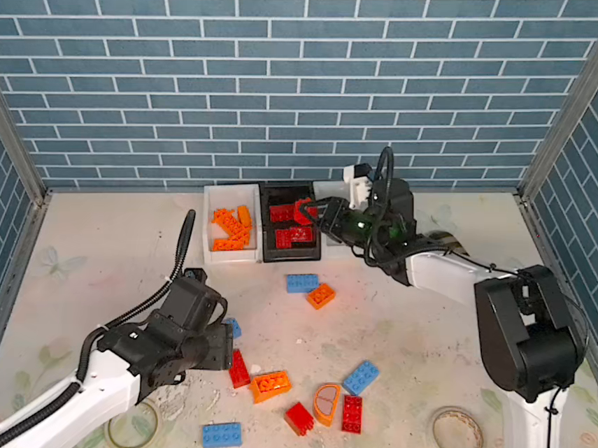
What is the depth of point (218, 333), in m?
0.748
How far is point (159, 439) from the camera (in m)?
0.859
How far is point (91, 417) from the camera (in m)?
0.509
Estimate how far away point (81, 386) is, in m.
0.516
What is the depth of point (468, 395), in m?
0.917
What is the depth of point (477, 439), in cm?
86.2
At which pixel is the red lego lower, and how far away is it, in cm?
(300, 419), 86.7 cm
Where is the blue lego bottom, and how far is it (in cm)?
(227, 435), 85.3 cm
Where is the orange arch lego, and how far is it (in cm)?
(326, 395), 88.3 cm
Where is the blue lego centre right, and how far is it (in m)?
(365, 375), 0.925 m
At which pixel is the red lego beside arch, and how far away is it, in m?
(352, 418), 0.870 m
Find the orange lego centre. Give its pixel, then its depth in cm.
(264, 387), 89.5 cm
